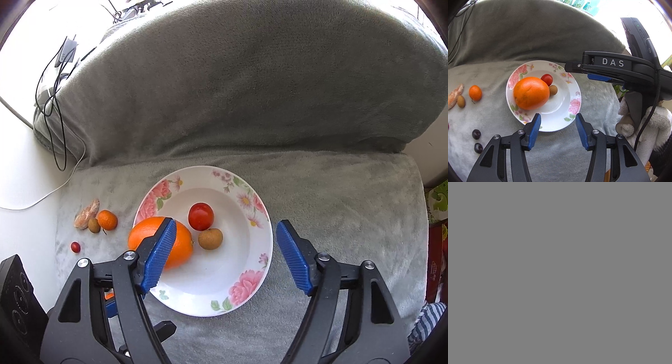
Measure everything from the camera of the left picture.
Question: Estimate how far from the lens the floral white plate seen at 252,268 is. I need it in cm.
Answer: Depth: 15.6 centimetres.

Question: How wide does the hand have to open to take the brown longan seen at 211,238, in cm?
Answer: Somewhere near 2.9 centimetres.

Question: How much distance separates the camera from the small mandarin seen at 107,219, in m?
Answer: Around 0.230 metres.

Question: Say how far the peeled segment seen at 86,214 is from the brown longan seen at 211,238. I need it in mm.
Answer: Roughly 276 millimetres in a straight line.

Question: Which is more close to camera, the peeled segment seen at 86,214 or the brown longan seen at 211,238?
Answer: The brown longan is nearer.

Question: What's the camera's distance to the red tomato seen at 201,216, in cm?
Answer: Around 18.5 centimetres.

